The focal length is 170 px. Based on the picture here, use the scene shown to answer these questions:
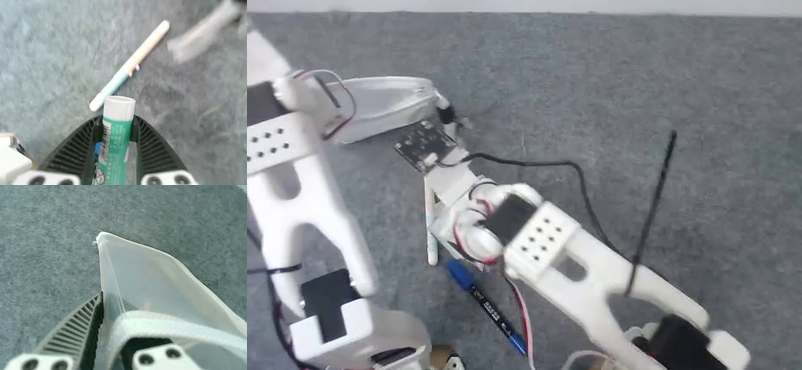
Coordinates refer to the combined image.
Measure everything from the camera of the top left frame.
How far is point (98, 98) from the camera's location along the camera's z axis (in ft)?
0.71

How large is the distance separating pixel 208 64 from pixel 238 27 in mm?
70

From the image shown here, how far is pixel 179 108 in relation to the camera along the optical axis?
0.722 ft

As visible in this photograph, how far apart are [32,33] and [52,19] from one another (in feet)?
0.11

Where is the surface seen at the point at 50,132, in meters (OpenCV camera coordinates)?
(-0.098, 0.051, 0.222)

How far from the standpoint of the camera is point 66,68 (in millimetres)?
236

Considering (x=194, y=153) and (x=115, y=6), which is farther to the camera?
(x=115, y=6)

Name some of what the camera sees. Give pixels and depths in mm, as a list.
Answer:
- white pen [131,63]: 224 mm
- glue stick [115,134]: 116 mm

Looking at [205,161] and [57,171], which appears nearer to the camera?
[57,171]

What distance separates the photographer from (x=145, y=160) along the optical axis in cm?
9.0

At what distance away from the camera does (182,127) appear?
21.6 cm

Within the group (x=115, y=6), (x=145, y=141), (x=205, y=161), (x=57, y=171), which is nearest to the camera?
(x=57, y=171)

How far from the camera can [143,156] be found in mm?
93

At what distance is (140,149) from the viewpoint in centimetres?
9.9

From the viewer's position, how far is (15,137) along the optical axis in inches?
8.74

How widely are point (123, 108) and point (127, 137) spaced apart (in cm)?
2.2

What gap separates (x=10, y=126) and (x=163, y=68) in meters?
0.21

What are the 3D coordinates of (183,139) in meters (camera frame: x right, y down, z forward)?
(0.069, 0.057, 0.213)
